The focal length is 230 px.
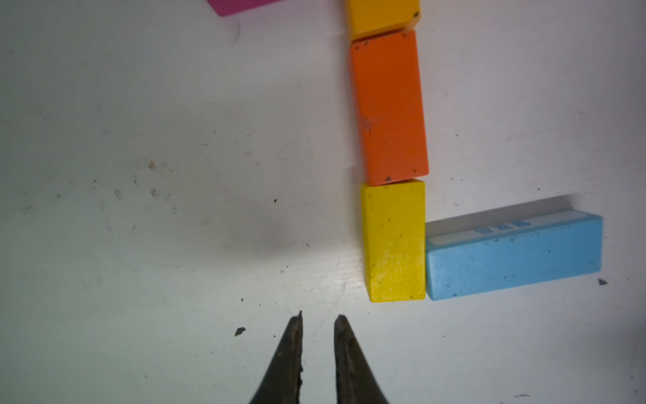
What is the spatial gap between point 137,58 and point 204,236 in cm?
9.5

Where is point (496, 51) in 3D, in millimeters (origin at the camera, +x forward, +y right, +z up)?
(109, 85, 67)

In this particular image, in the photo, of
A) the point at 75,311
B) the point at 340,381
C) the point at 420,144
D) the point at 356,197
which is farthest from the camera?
the point at 75,311

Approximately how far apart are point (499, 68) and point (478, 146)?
36 millimetres

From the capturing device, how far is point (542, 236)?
11.5cm

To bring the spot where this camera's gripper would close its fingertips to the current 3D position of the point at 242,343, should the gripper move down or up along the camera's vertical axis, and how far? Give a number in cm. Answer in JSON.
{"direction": "down", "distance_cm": 3.9}

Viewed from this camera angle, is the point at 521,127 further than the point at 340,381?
Yes

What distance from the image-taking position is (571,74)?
0.360ft

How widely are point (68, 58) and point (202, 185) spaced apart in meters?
0.091

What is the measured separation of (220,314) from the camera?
0.480ft

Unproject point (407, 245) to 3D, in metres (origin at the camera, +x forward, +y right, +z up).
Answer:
(0.118, 0.046, -0.023)

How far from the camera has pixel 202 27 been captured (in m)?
0.113

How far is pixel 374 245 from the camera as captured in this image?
0.119 meters

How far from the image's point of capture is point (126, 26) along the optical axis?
0.114 metres

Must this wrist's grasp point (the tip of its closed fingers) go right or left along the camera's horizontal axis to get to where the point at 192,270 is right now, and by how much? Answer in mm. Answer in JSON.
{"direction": "left", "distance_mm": 79}

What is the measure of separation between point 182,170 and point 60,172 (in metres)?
0.073

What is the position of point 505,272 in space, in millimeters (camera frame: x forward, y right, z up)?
(119, 98, -36)

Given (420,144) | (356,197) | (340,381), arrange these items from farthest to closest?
(356,197), (420,144), (340,381)

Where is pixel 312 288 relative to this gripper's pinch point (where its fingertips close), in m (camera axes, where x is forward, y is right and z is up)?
(0.045, -0.004, -0.001)

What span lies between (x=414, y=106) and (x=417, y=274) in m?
0.080

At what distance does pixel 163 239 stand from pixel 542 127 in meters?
0.217

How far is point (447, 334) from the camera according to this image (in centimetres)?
14.2

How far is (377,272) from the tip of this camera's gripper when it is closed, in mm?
43

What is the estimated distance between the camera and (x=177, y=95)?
0.120m

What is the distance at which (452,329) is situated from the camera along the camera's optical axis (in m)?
0.141

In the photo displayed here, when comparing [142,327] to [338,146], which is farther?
[142,327]
